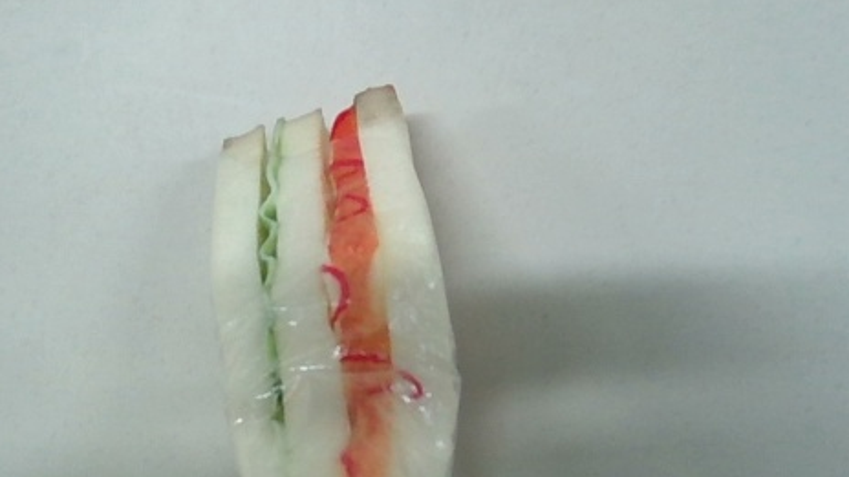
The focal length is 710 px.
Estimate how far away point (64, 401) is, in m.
0.226
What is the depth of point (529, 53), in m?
0.210
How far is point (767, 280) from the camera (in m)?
0.220
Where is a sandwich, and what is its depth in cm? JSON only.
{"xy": [332, 366], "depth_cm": 13.3}
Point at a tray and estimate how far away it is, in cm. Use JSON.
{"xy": [725, 165], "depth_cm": 21.5}
